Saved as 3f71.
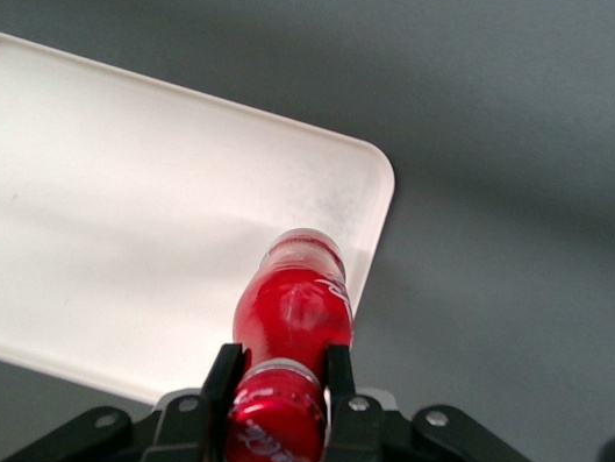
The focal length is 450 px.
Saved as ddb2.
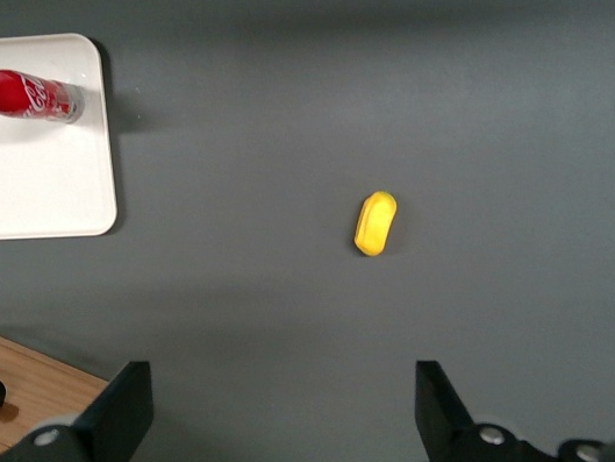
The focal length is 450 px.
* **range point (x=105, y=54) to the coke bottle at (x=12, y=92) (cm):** 15.3
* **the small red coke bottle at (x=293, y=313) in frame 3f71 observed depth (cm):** 16.0
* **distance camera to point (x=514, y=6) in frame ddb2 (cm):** 55.4
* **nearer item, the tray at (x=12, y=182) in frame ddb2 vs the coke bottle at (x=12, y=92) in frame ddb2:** coke bottle
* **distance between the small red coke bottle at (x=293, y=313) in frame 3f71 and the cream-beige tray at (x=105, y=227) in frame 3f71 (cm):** 28.5
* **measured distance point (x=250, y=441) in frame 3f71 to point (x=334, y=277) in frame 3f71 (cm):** 9.0
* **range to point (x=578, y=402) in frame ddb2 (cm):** 63.8
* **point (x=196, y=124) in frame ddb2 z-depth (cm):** 59.2
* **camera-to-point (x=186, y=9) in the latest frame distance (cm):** 56.8
